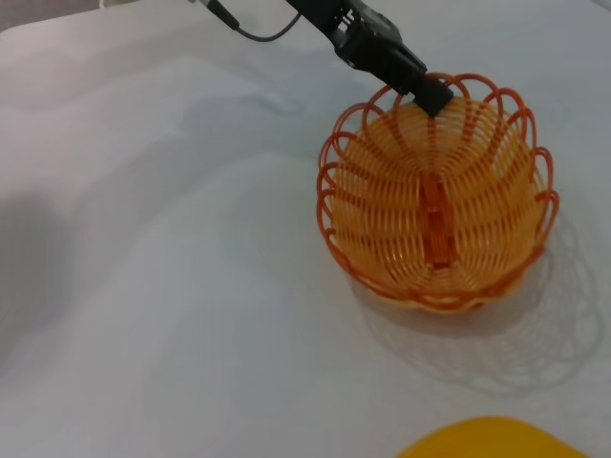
the spot at [495, 433] depth from viewpoint (millimeters): 236
depth reading for the basket at [440, 229] (millimeters): 342
camera-to-spot at [494, 207] distance (millimeters): 339
the basket at [440, 229] to the spot at [275, 254] straight line (millimeters): 100
depth of the spot at [275, 254] (millimeters): 352
est. distance the spot at [314, 288] to the spot at [374, 290] (millimeters): 38
